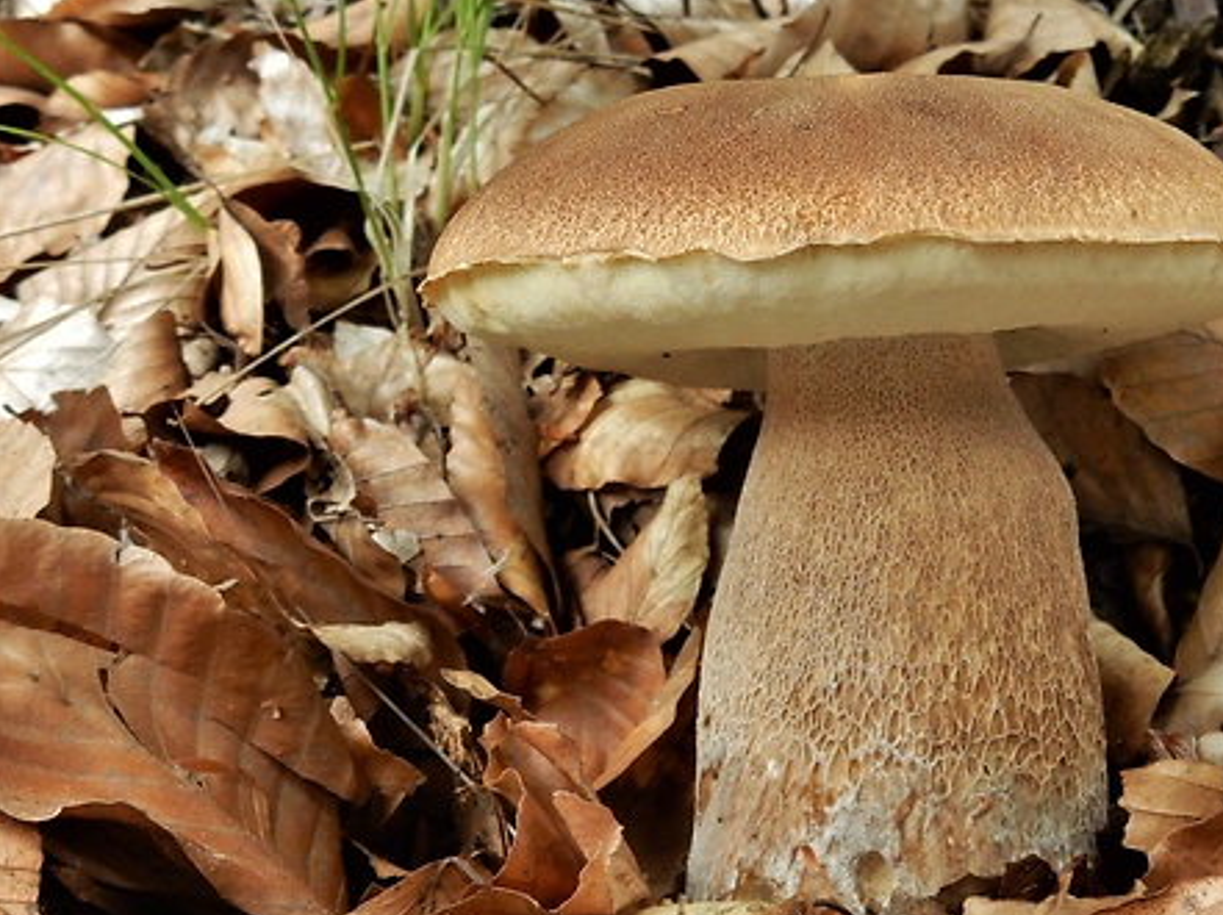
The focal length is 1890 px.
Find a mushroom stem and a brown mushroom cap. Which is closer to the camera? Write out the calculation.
Mushroom stem: pixel (894, 636), depth ≈ 32.1 cm
Brown mushroom cap: pixel (849, 225), depth ≈ 26.3 cm
Comparison: 26.3 < 32.1
Closer: brown mushroom cap
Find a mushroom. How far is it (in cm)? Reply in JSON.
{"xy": [874, 425], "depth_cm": 33.0}
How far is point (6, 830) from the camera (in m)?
0.28
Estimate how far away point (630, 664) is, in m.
0.36
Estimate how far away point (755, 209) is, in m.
0.27
